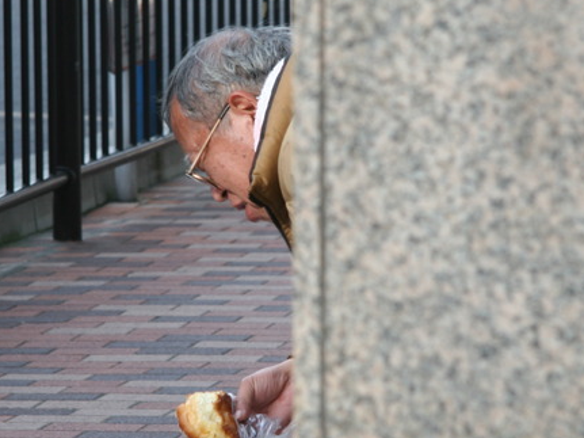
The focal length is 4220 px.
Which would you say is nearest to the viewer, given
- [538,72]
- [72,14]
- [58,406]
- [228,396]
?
[538,72]

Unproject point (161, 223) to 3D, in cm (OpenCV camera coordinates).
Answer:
(-51, 2, 1664)

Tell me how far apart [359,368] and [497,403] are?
15cm

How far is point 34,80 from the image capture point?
15397 millimetres

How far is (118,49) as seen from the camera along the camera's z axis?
54.2 ft

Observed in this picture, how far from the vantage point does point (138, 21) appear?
16821mm

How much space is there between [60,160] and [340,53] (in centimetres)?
1145

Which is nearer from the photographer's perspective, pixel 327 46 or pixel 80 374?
pixel 327 46

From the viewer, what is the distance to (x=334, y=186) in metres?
4.33

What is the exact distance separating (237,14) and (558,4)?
48.1ft

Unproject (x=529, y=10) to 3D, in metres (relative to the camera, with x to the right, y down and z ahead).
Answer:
(0.24, -0.21, 4.20)

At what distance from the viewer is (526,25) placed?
13.8 ft

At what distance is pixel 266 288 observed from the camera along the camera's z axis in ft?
46.7

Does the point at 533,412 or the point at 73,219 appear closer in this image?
the point at 533,412

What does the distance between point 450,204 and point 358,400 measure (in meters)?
0.25

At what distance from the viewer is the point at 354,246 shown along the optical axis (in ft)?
14.2

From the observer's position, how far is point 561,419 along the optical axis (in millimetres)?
4312

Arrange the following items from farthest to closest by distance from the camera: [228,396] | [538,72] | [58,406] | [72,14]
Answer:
[72,14]
[58,406]
[228,396]
[538,72]

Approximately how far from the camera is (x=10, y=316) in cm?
1359

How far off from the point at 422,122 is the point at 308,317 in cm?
26

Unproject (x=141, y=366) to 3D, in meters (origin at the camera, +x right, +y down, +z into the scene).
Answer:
(-0.44, 0.43, 12.27)

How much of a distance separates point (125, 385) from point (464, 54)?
25.2ft

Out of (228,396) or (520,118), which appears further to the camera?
(228,396)
